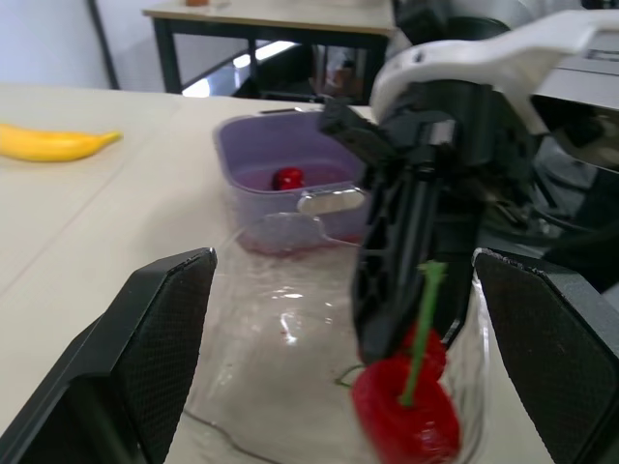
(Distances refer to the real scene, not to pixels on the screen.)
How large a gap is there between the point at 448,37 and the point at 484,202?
0.07 metres

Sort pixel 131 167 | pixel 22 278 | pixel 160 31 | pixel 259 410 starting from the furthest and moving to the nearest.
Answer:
pixel 160 31 → pixel 131 167 → pixel 22 278 → pixel 259 410

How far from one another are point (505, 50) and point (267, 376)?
21.8cm

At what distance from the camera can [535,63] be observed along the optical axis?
115mm

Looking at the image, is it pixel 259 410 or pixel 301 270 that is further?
pixel 301 270

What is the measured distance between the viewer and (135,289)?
6.9 cm

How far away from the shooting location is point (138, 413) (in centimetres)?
6.0

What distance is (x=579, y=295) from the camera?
0.07 metres

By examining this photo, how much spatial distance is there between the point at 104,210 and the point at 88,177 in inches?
2.96

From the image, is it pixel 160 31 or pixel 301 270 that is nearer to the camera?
pixel 301 270

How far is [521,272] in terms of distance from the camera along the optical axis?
0.08 m

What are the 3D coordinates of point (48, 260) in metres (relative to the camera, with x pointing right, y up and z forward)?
(-0.224, -0.025, 0.322)

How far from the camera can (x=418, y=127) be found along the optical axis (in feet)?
0.43

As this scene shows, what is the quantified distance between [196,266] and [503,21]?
157mm

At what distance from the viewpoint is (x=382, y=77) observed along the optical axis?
156mm

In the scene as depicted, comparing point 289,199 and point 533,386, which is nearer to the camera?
point 533,386

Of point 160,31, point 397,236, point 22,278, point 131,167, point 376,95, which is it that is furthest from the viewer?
point 160,31

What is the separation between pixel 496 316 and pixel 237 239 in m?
0.26

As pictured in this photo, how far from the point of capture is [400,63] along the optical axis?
14.6 centimetres

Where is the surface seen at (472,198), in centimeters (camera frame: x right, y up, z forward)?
(6.0, 1.2, 14.0)

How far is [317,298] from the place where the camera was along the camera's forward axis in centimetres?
29.8

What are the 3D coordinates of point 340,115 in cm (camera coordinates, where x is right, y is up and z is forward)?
(1.0, 3.7, 12.2)

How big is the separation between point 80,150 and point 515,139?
0.47 metres
